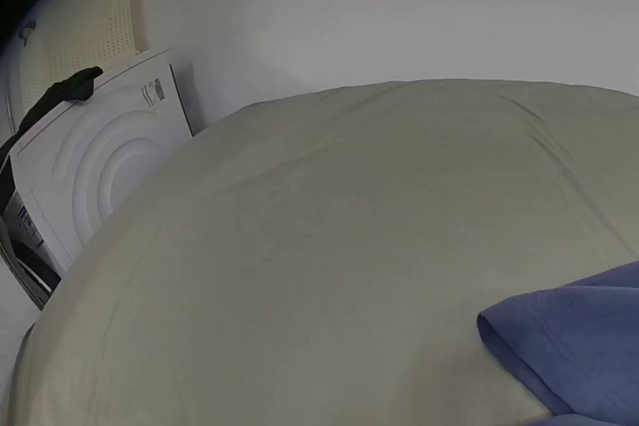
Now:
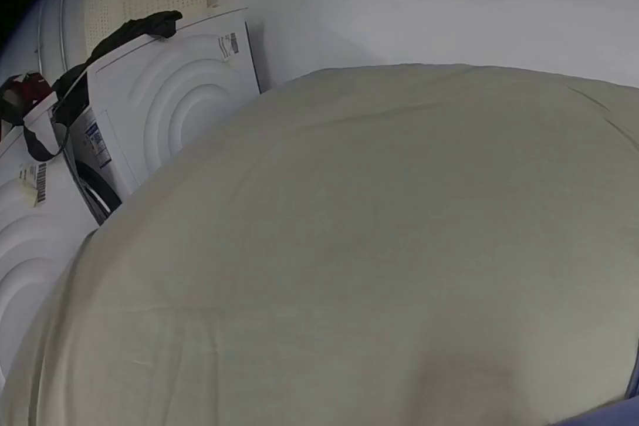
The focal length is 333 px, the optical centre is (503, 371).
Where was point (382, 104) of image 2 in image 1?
[269, 158]
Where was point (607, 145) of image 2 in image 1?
[520, 179]
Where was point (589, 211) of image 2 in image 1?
[456, 327]
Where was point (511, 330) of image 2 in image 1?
out of view
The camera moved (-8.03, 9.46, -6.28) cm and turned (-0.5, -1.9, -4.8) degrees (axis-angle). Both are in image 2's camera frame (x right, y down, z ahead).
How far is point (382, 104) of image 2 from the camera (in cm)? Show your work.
Match in image 1: (269, 158)
Lens distortion: too large to triangulate
Depth ≈ 35.0 cm
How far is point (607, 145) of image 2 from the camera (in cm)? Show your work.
Match in image 1: (520, 179)
Lens distortion: too large to triangulate
Depth ≈ 30.5 cm
